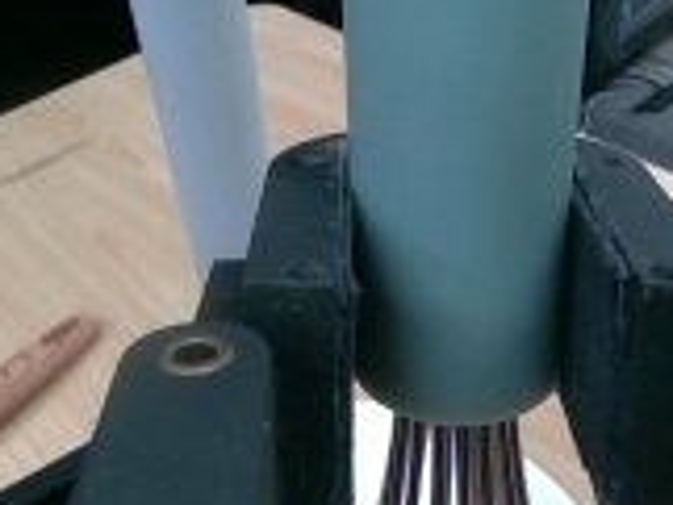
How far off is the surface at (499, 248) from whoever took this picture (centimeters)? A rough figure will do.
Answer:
9 cm.
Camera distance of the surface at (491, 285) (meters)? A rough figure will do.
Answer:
0.09 m.
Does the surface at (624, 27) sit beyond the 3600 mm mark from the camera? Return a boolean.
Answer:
False
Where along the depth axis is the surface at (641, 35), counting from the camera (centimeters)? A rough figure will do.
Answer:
182 cm.
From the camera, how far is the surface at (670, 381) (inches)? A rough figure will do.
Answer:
3 in.
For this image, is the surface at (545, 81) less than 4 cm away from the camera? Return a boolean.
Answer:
False
